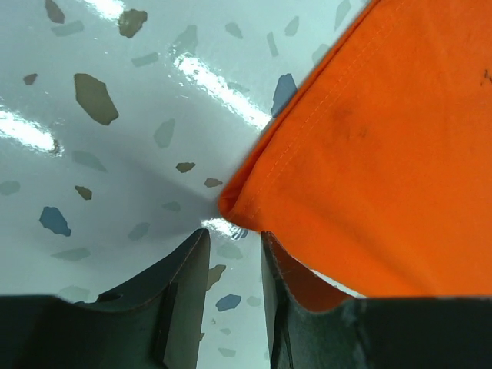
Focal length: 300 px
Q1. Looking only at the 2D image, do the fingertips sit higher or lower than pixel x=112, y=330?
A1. higher

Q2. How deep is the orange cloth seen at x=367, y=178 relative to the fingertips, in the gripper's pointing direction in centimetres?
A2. 4.5 cm

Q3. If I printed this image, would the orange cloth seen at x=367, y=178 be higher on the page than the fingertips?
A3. yes

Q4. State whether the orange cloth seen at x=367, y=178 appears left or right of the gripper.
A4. right

